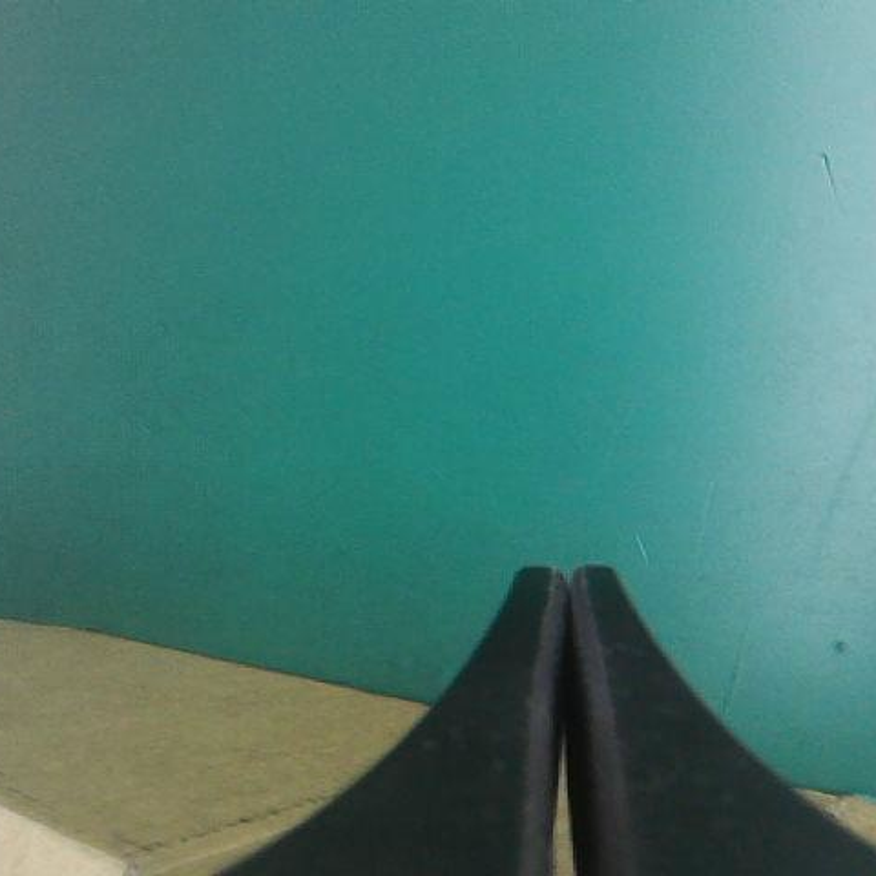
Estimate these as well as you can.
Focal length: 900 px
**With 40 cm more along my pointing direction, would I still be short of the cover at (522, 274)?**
No

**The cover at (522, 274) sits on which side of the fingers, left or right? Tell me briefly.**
Should be left.

